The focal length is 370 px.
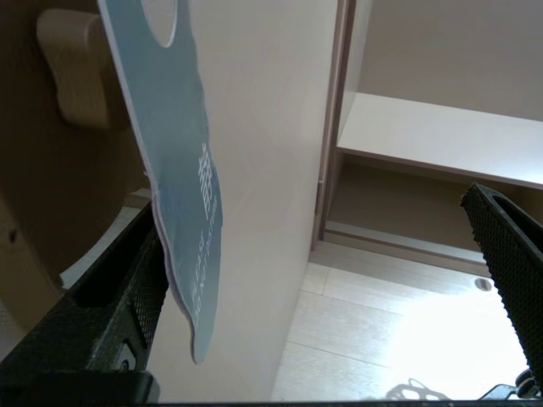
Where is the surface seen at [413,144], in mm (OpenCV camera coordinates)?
(483, -200, 1213)

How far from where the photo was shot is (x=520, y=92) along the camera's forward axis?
1.307 m

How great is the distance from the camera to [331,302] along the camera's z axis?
1.224m

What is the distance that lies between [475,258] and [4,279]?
4.597 ft

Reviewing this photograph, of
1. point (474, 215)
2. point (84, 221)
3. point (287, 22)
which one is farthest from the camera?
point (287, 22)

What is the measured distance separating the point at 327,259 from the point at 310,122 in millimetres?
686

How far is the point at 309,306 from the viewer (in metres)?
1.217

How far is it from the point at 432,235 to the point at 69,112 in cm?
145.3

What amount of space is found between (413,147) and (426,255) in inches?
16.19

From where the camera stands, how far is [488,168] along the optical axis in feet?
3.632

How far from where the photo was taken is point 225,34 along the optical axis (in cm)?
31.2

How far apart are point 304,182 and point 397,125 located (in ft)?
2.018

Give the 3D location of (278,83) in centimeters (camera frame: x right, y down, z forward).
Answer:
(1.1, -16.4, 50.2)

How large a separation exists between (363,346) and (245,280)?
75.2 cm

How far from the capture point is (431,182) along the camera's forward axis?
1.644 metres

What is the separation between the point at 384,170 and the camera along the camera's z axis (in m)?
1.722

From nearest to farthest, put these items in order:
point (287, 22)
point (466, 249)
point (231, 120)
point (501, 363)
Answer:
point (231, 120)
point (287, 22)
point (501, 363)
point (466, 249)

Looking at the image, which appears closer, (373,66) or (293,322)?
(293,322)

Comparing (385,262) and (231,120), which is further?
(385,262)

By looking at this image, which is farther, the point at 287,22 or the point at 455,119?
the point at 455,119

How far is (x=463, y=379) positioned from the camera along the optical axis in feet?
3.324

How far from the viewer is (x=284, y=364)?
1.071 m

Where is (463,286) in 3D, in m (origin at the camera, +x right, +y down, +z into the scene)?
(0.690, 0.297, 1.255)
